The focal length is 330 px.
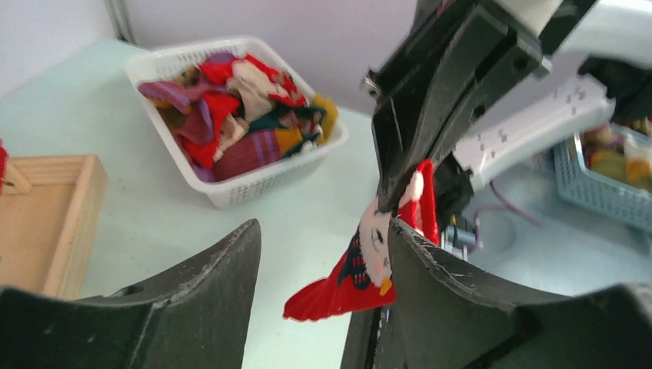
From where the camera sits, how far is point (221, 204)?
51.2 cm

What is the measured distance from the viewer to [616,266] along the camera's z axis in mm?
587

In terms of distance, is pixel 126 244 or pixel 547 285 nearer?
pixel 126 244

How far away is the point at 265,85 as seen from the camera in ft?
1.742

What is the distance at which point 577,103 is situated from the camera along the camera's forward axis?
1.342ft

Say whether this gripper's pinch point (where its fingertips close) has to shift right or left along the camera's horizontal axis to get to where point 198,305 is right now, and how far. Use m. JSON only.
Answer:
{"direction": "left", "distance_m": 0.027}

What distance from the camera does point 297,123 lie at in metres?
0.574

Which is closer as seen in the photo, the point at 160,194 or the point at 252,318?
the point at 252,318

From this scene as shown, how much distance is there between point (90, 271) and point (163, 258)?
89mm

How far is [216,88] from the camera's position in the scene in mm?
525

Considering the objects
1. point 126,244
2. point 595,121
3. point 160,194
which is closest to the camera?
point 595,121

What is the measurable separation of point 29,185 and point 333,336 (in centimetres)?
48.9

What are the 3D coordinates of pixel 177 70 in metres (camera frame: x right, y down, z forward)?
(-0.283, -0.217, 0.618)

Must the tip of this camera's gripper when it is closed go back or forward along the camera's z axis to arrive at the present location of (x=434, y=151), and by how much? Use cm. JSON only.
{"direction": "forward", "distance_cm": 4.4}

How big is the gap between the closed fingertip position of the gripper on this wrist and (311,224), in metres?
0.391

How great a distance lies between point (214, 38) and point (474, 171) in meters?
0.657

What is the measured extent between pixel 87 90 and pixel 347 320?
64.6 centimetres

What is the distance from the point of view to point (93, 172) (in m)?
0.475

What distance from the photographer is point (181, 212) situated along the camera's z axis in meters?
0.508

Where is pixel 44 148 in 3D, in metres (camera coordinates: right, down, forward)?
(-0.466, -0.061, 0.537)

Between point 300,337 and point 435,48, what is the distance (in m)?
0.376

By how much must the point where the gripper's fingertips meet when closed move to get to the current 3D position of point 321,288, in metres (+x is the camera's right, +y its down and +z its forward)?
(-0.004, 0.061, 0.102)

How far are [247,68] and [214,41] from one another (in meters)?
0.182

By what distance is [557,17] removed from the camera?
0.809 feet

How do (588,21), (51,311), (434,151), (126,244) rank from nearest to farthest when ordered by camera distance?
1. (51,311)
2. (434,151)
3. (588,21)
4. (126,244)

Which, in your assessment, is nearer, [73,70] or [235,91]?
[235,91]

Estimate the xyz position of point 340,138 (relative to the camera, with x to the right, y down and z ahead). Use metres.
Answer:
(0.021, -0.074, 0.519)
